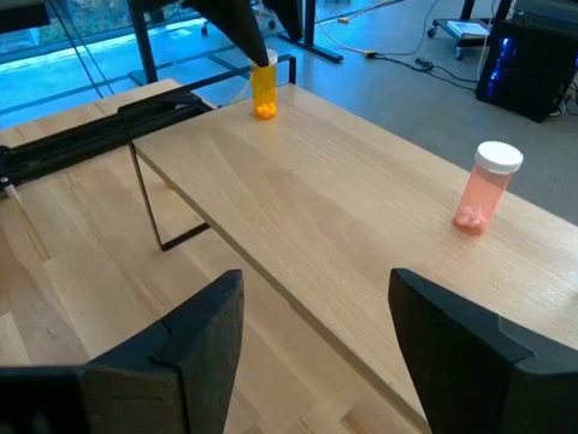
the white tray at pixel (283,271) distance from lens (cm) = No white tray visible
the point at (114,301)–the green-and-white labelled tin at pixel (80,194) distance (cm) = Not in this picture
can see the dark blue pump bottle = False
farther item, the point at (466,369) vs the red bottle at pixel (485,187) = red bottle at pixel (485,187)
